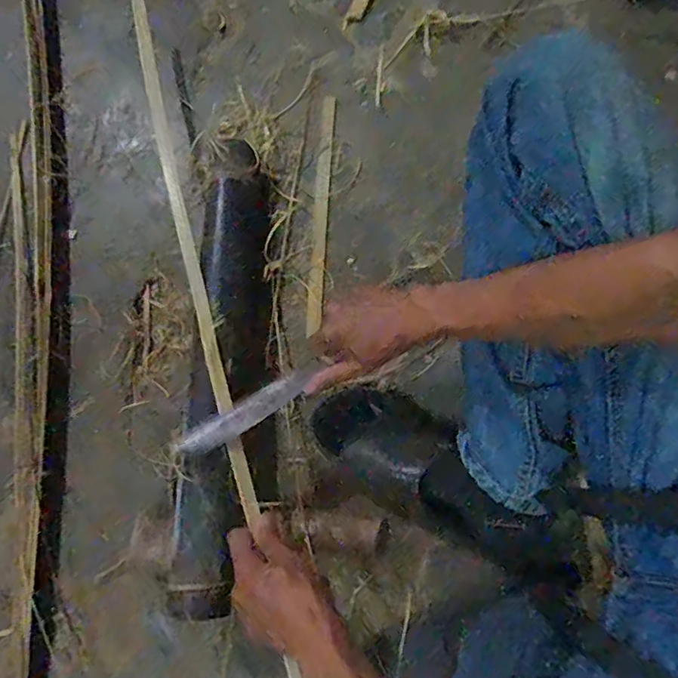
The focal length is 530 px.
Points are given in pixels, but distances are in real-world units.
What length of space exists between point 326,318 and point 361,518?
249mm

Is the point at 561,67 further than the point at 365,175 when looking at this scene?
No

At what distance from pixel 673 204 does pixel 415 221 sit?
1.198 feet

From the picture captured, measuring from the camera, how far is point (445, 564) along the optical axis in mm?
554

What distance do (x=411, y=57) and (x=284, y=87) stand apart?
18.7 cm

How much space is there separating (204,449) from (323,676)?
0.807 feet

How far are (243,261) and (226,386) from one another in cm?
17.9

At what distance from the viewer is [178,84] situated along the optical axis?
0.754 meters

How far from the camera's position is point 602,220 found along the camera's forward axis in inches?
15.77

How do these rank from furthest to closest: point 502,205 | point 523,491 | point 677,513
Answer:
1. point 523,491
2. point 502,205
3. point 677,513

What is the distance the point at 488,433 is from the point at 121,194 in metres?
0.585

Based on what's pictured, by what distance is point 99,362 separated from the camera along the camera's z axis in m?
0.693

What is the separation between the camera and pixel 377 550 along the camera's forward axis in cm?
57.7

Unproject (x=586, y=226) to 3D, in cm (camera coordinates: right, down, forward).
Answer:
(19.0, -8.7, 40.7)

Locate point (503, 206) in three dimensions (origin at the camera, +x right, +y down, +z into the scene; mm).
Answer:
(140, -112, 449)

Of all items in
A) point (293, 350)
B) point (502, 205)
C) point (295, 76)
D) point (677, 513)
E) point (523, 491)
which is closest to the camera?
point (677, 513)

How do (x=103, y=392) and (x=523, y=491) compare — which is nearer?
(x=523, y=491)

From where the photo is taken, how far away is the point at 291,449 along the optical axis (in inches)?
25.40

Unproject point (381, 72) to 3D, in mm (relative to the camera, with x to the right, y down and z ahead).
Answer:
(60, -378, 751)

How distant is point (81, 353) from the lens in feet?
2.278

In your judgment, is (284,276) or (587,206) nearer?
(587,206)

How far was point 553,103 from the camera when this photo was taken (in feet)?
1.301

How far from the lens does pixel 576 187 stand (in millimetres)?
406
